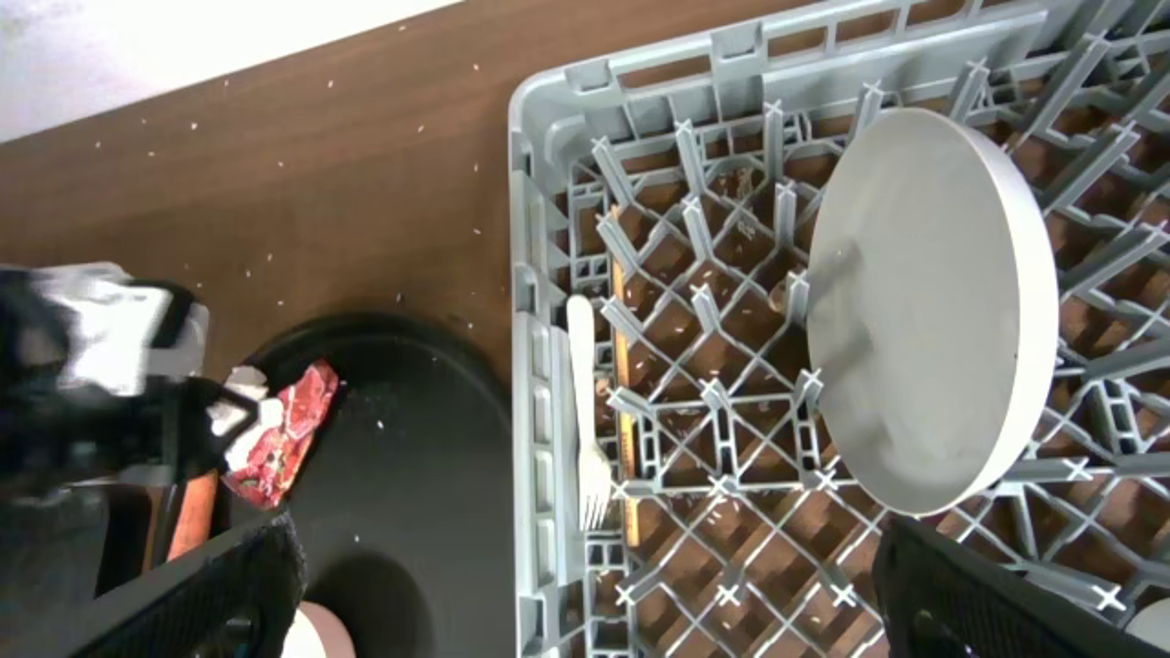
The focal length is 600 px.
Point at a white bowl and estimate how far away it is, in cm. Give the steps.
Position in the image: (933, 271)
Opposite edges: (933, 112), (933, 512)
Size in the image = 512 - 112 = 400 px
Real size ~ 16.7 cm
Distance = focal length * real size / size in the image = 600 * 16.7 / 400 = 25.1 cm
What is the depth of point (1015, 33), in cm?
36.5
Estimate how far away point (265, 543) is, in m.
0.086
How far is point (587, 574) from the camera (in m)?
0.383
